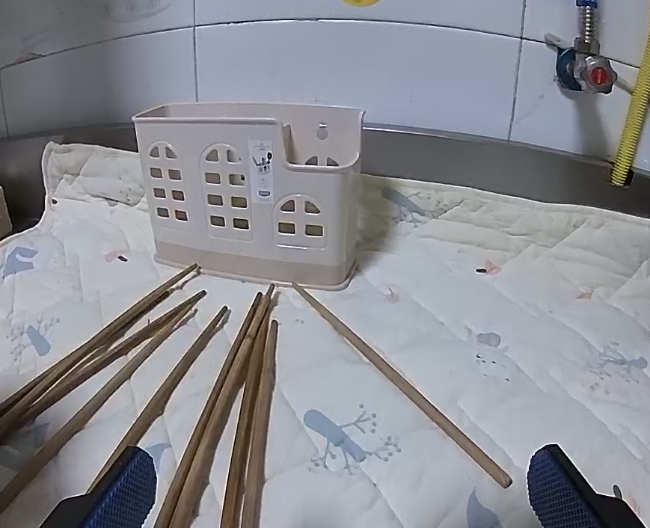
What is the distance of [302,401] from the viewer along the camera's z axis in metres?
0.28

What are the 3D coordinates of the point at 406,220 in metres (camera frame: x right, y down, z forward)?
(0.080, -0.043, 0.450)

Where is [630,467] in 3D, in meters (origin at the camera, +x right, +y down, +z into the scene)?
(0.189, 0.119, 0.216)

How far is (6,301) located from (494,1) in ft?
1.79

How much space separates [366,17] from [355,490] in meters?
0.41

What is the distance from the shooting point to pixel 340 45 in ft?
1.39

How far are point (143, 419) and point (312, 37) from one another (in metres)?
0.38

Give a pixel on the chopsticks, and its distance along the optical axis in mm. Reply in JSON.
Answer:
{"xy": [219, 410], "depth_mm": 259}

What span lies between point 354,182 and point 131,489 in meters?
0.30

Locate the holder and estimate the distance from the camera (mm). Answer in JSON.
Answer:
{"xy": [249, 194], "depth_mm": 359}

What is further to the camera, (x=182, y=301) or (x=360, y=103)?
(x=360, y=103)

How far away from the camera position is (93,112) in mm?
509

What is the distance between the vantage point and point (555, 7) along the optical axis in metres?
0.35

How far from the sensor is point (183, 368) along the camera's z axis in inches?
11.69

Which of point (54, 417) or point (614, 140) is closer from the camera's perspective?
point (54, 417)

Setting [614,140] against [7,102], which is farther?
[7,102]

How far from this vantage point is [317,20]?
41.6 centimetres

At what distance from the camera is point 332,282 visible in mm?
387

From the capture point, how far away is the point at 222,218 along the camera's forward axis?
1.246 feet
